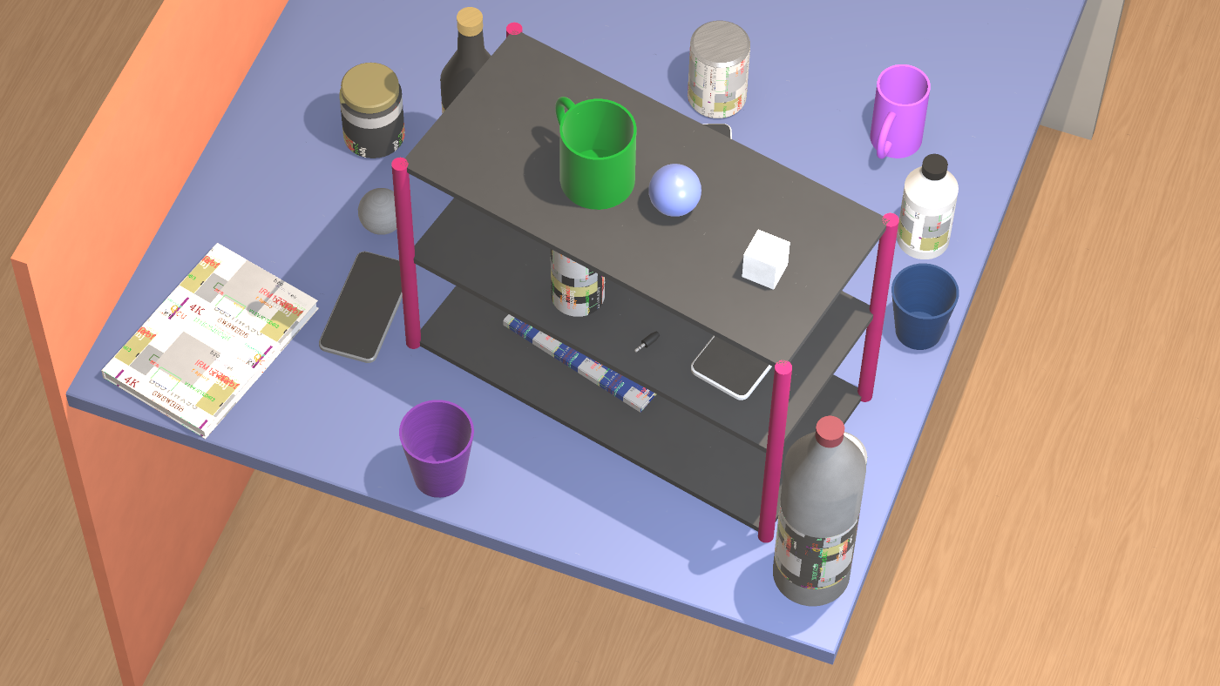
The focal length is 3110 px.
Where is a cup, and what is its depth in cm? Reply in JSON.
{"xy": [437, 446], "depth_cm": 359.3}
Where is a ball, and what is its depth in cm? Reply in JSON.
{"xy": [378, 211], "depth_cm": 373.6}
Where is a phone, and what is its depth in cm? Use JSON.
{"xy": [363, 308], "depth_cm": 371.0}
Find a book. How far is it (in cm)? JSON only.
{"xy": [210, 340], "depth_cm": 367.1}
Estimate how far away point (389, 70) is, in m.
3.785
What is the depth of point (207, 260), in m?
3.735
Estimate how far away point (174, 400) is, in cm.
362.5
